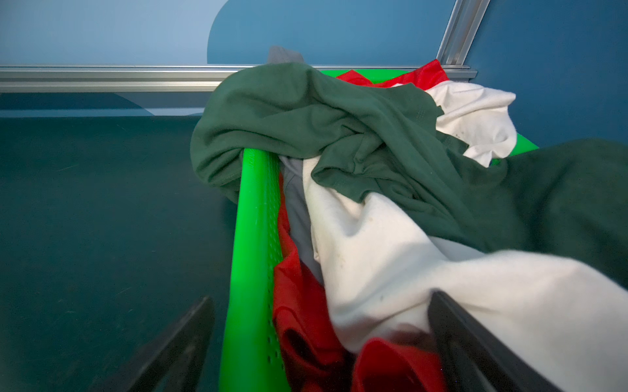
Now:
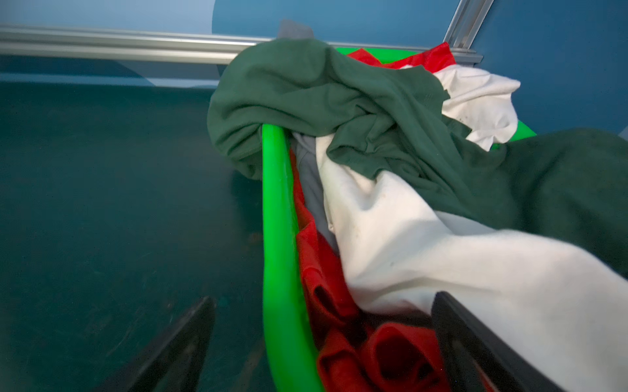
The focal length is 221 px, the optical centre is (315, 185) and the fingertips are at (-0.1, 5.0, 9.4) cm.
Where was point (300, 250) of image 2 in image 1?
[275, 285]
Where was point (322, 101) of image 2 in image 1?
[306, 123]
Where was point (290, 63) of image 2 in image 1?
[272, 86]
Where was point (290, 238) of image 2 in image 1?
[263, 271]
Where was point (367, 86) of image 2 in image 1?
[351, 105]
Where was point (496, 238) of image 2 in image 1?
[495, 261]
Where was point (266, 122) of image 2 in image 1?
[247, 147]
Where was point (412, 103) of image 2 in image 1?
[402, 120]
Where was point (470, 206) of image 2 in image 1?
[470, 228]
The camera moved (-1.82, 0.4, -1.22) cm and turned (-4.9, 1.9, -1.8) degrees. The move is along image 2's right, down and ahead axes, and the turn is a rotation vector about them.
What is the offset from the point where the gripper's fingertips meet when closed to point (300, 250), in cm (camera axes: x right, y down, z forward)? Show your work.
In image 1: (275, 285)
Lens distortion: small
Without the rotation = (275, 285) rotated by (4.9, -1.9, 1.8) degrees = (266, 262)
Disparity in x = 266 - 300 = -34 px
Pixels from centre = 266 - 315 = -49 px
Depth = (focal length * move right - pixels from centre * move ahead) / disparity = (221 * (-1.82) - (-49) * (-1.22)) / (-34) = (-402.22 - 59.78) / (-34) = -462 / (-34) = 13.6 cm
Right of the camera: about -0.9 cm
Down from the camera: about 3.8 cm
Offset = (right, down, depth) - fingertips = (-0.9, 3.8, 13.6) - (-0.1, 5.0, 9.4) = (-0.8, -1.2, 4.2) cm
Is that point where the fingertips would close? no
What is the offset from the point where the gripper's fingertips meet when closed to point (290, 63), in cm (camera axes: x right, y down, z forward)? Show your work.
In image 1: (272, 86)
Lens distortion: small
Without the rotation = (272, 86) rotated by (4.9, -1.9, 1.8) degrees = (266, 60)
Disparity in x = 266 - 290 = -24 px
Pixels from centre = 266 - 315 = -49 px
Depth = (focal length * move right - pixels from centre * move ahead) / disparity = (221 * (-1.82) - (-49) * (-1.22)) / (-24) = (-402.22 - 59.78) / (-24) = -462 / (-24) = 19.2 cm
Right of the camera: about -2.2 cm
Down from the camera: about -10.0 cm
Offset = (right, down, depth) - fingertips = (-2.2, -10.0, 19.2) - (-0.1, 5.0, 9.4) = (-2.1, -15.0, 9.8) cm
Is that point where the fingertips would close? no
